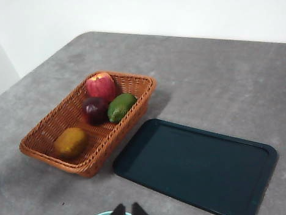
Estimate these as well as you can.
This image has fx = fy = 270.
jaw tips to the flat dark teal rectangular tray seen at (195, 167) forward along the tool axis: 34.8 cm
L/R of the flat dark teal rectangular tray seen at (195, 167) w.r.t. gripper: Right
